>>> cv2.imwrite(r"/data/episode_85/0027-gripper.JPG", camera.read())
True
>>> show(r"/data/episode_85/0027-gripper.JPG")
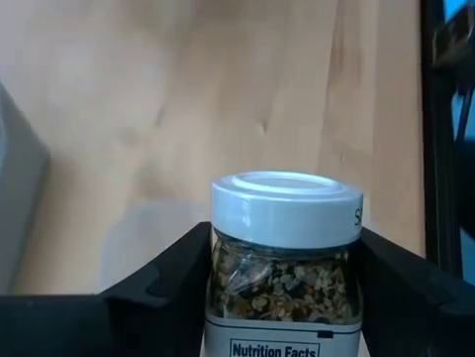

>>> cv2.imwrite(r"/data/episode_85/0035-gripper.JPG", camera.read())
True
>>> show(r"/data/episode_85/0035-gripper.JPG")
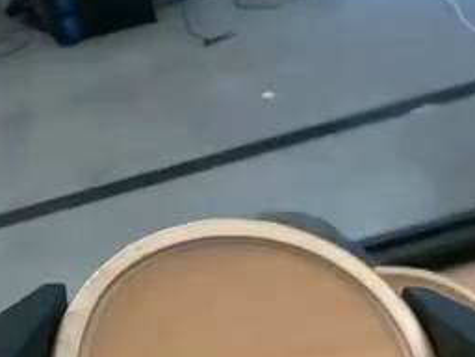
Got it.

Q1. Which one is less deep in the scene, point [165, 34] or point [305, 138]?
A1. point [305, 138]

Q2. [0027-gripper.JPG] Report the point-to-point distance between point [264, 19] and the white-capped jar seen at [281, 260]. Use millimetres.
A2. 308 millimeters

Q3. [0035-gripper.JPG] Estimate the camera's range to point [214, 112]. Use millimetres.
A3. 2202 millimeters

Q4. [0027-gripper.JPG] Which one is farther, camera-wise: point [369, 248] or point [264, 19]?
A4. point [264, 19]

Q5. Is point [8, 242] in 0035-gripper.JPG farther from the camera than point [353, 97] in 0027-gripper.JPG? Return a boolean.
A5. true

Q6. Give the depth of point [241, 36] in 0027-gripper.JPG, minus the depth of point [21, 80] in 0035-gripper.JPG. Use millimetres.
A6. -2303 millimeters

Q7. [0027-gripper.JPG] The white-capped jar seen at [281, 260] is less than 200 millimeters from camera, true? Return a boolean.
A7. true

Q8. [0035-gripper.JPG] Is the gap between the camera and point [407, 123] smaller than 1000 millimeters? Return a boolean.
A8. false

